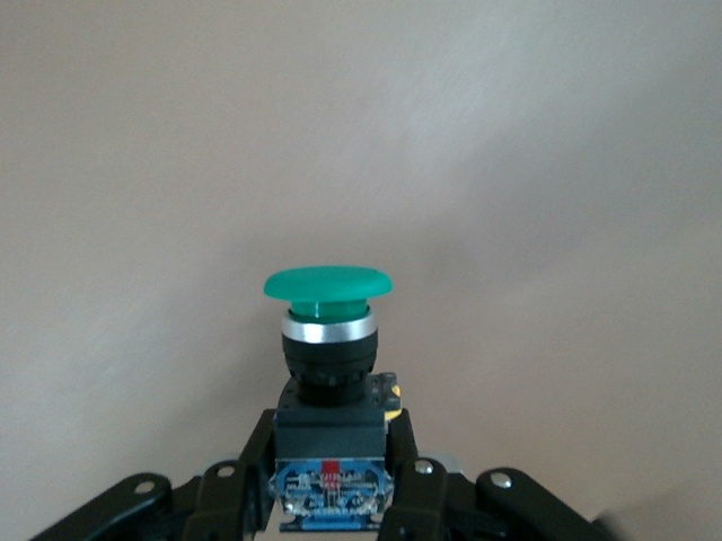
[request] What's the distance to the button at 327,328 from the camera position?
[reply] 12.4 centimetres
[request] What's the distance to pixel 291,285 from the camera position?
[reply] 12.8 centimetres
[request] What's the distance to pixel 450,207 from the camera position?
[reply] 26.5 centimetres
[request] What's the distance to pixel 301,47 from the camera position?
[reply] 24.9 centimetres
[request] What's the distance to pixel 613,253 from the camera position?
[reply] 26.9 centimetres
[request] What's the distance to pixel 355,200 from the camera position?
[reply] 26.4 centimetres
